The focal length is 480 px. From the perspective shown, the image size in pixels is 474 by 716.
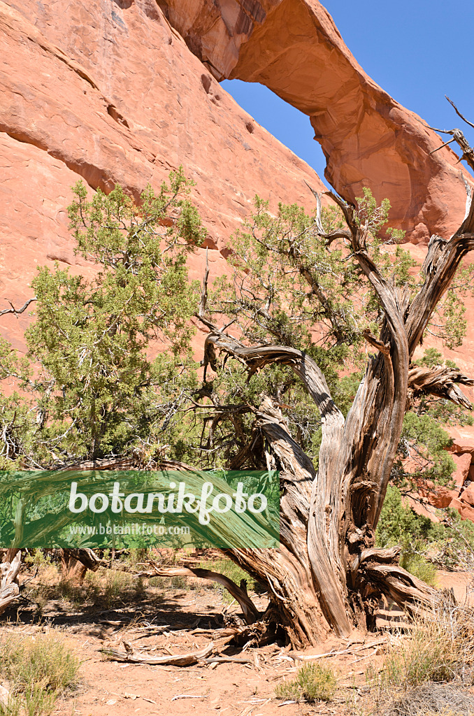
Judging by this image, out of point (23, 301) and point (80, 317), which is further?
point (23, 301)

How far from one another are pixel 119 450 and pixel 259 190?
25812 millimetres

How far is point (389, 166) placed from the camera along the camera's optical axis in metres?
33.1

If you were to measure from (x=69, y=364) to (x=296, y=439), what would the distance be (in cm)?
510

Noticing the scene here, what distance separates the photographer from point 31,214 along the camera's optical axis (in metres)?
16.8

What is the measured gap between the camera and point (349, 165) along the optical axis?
1325 inches

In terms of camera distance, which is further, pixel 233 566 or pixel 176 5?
pixel 176 5

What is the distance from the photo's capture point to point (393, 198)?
110 ft

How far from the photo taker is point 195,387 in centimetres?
838

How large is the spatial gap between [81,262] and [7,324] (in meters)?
4.05

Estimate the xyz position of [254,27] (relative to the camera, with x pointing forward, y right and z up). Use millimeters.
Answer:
(29750, 1104, 20453)

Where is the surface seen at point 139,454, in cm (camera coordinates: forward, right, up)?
(628, -127, -126)

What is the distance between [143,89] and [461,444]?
23.0m

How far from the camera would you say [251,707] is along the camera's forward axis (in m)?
4.34

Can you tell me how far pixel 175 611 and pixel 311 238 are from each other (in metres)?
7.07

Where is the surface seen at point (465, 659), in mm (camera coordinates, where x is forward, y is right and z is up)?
(4113, 1954, -2577)

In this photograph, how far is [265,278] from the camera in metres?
10.9

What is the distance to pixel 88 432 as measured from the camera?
7.30 metres

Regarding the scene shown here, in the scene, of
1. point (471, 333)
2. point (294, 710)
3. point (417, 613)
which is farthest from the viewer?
point (471, 333)

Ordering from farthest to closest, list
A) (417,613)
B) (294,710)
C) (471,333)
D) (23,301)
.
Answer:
(471,333) → (23,301) → (417,613) → (294,710)

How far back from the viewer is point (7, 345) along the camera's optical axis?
298 inches

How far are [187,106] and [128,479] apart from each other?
2553 cm
